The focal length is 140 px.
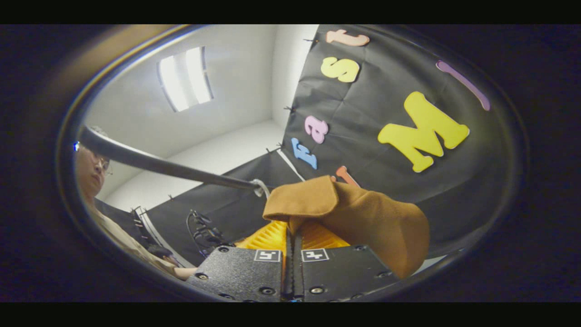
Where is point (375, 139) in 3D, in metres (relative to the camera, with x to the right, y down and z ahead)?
(0.429, -0.201, 0.576)

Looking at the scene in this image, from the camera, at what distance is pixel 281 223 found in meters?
0.120

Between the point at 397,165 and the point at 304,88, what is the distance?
0.795m

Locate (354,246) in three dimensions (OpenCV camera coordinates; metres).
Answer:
(0.041, 0.053, 0.069)

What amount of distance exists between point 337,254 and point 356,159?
748mm

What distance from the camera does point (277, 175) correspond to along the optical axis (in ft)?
4.398

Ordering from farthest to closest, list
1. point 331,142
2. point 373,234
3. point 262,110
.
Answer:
point 262,110, point 331,142, point 373,234

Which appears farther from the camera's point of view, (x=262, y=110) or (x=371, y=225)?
(x=262, y=110)

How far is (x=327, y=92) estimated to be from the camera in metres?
0.630

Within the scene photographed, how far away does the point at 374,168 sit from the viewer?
25.30 inches

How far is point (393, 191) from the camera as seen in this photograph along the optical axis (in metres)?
0.579

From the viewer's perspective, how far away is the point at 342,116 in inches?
25.88

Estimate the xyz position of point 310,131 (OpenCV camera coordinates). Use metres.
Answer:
(0.137, -0.339, 0.899)

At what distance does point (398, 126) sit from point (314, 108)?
55.6cm

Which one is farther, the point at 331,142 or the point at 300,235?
the point at 331,142

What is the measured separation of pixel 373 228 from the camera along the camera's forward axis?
10.0 centimetres

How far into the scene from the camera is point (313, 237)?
0.096m

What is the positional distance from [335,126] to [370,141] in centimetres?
23.9

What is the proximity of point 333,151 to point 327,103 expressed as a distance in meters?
0.347

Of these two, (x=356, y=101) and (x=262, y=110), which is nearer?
(x=356, y=101)

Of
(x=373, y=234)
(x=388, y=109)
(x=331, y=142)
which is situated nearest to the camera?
(x=373, y=234)

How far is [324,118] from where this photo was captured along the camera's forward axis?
0.766 meters

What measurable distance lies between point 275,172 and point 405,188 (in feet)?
3.699
